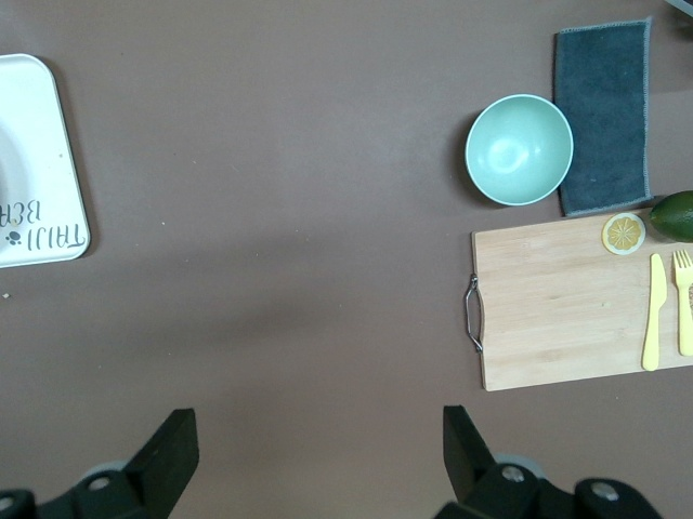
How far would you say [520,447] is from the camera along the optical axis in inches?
25.10

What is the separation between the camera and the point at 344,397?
62.2 centimetres

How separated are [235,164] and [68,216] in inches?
9.51

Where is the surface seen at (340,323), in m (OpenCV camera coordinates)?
(-0.012, 0.090, 0.602)

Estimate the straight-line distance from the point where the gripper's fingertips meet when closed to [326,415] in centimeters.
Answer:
49.4

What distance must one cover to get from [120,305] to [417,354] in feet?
1.417

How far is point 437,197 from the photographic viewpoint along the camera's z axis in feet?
1.884

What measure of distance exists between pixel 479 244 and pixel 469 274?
45 millimetres

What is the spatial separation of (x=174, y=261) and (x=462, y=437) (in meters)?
0.540

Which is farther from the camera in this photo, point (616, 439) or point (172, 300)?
point (616, 439)

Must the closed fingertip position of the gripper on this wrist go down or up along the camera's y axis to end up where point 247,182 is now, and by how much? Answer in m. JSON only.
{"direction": "up", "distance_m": 0.167}

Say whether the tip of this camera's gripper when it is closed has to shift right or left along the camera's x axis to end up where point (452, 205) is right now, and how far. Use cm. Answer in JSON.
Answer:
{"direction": "right", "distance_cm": 15.3}

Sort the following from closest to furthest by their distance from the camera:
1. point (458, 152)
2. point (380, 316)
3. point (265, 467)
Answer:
point (458, 152) → point (380, 316) → point (265, 467)

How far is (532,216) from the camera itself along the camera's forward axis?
1.904 ft

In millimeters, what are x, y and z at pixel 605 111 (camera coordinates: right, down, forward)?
(342, -199, 553)

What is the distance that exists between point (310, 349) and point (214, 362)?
0.462ft

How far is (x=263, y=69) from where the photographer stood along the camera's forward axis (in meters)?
0.544

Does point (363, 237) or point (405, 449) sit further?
point (405, 449)

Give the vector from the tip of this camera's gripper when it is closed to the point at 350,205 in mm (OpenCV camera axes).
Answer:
(13, -135, 411)

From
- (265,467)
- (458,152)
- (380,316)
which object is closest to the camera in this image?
(458,152)

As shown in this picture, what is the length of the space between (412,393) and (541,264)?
0.263 m

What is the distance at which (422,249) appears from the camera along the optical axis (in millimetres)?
586

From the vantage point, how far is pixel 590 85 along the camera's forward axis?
547mm

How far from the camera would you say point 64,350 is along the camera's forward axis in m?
0.604

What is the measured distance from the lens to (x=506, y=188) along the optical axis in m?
0.550

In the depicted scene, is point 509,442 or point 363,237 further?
point 509,442

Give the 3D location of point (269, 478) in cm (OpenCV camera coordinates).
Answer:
(-12.3, 33.6, 64.3)
